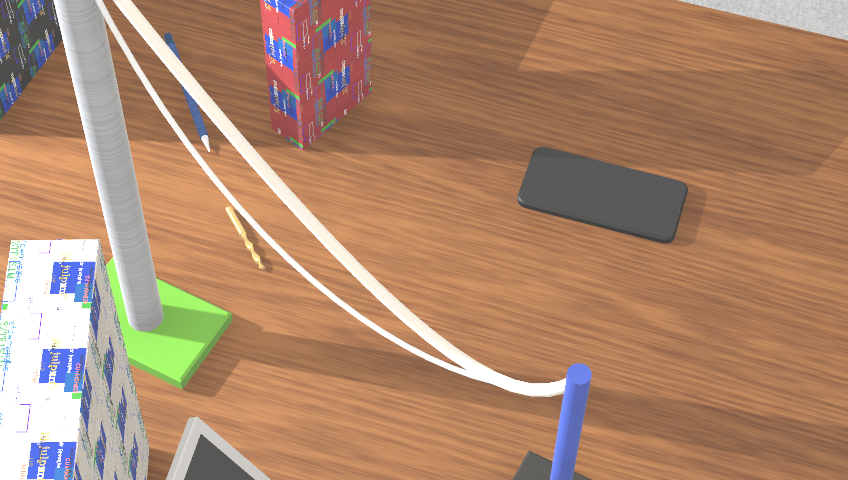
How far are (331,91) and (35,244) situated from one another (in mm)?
445

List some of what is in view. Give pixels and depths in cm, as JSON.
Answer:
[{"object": "phone", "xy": [603, 195], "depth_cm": 145.8}]

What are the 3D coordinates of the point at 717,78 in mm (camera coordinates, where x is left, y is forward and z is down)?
(-273, 1552, -150)

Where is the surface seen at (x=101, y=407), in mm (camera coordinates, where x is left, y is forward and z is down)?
(210, 1087, 109)

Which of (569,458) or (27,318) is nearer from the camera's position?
(27,318)

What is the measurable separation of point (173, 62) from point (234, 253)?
0.381 metres

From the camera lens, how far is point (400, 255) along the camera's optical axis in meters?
1.427

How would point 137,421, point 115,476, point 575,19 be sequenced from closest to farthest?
point 115,476 < point 137,421 < point 575,19

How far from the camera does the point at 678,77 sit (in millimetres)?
1552

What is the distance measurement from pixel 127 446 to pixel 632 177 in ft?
1.716

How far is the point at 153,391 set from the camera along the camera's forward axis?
1.343 meters

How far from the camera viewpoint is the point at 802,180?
148.2 centimetres

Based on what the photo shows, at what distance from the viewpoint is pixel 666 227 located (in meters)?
1.438

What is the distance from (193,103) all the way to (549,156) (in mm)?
326

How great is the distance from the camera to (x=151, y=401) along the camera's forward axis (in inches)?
52.67

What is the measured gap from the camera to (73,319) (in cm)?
105.1

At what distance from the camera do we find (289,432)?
1.323m

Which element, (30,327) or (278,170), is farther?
(278,170)
